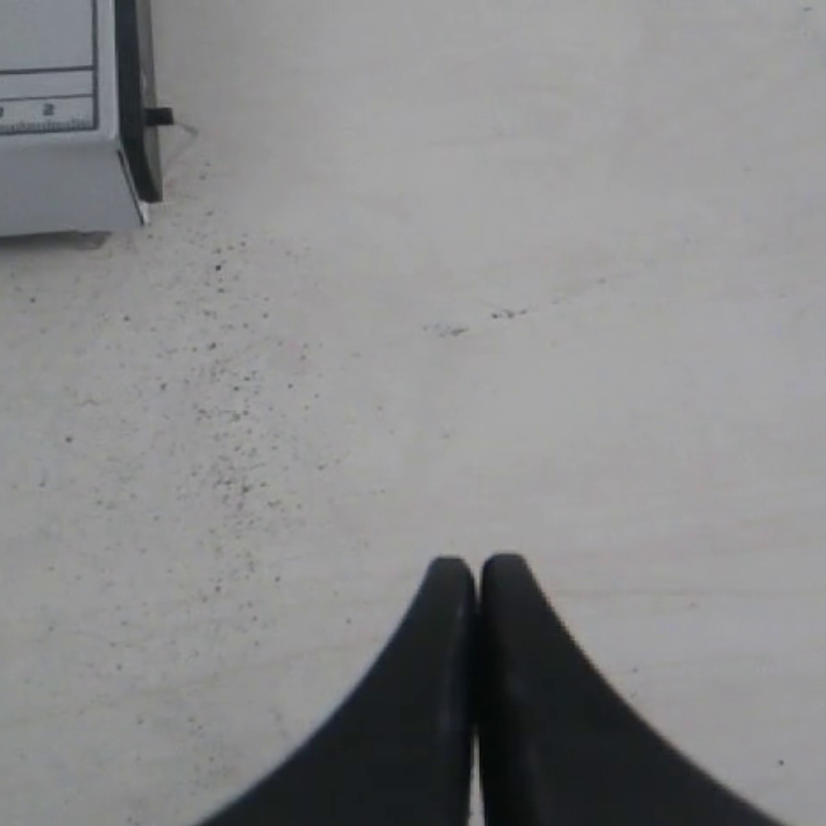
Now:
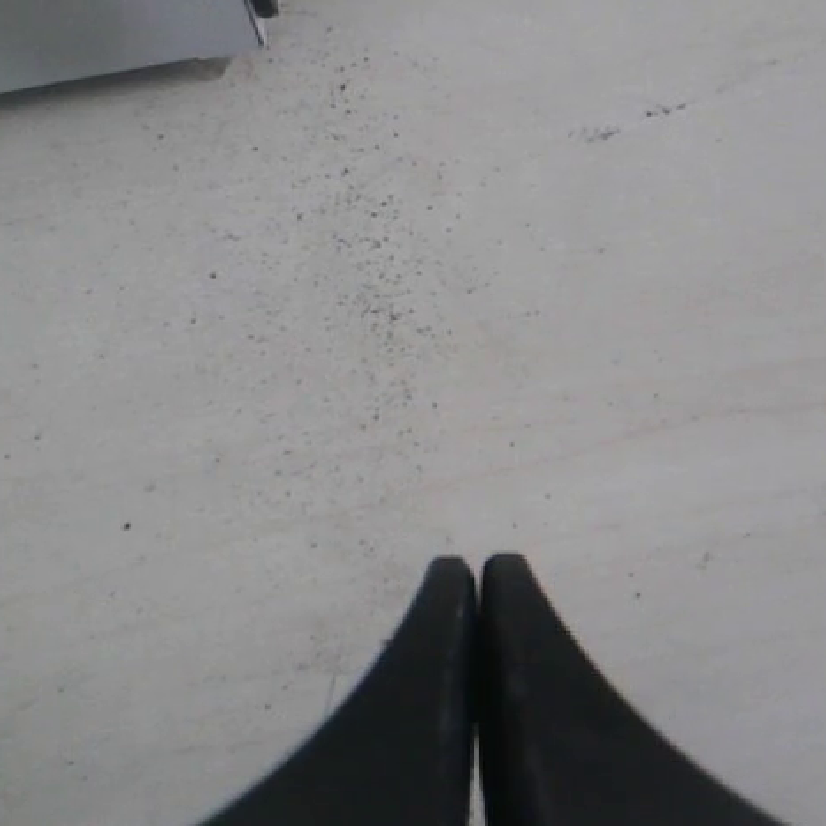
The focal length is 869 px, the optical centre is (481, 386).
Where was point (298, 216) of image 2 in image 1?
[161, 386]
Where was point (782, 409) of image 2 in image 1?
[598, 595]
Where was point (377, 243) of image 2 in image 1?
[237, 416]
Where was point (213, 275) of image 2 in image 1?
[69, 438]
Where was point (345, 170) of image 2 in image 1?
[213, 345]
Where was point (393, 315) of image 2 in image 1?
[245, 487]
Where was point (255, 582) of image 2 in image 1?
[76, 759]
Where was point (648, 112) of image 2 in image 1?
[494, 314]
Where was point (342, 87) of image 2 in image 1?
[217, 267]
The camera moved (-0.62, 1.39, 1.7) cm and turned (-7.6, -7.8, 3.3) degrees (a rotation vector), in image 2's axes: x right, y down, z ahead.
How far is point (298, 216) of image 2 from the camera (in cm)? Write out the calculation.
Same point in image 1: (161, 386)
Lens distortion: small
With the camera's turn undone = (161, 386) rotated by (7.6, 7.8, -3.3) degrees = (285, 287)
Parallax in y = 287 − 216 = 71 px
Pixels from centre = 287 − 386 = -99 px
Depth = (focal length × move down − pixels from centre × move ahead) / parallax = (869 × 1.39 − (-99) × 1.7) / 71 = (1207.91 − (-168.3)) / 71 = 1376.21 / 71 = 19.4 cm
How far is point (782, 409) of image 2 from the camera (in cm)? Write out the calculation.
Same point in image 1: (598, 595)
Lens distortion: small
With the camera's turn undone = (598, 595) rotated by (7.6, 7.8, -3.3) degrees = (726, 470)
Parallax in y = 470 − 409 = 61 px
Pixels from centre = 470 − 386 = 84 px
Depth = (focal length × move down − pixels from centre × move ahead) / parallax = (869 × 1.39 − 84 × 1.7) / 61 = (1207.91 − 142.8) / 61 = 1065.11 / 61 = 17.5 cm
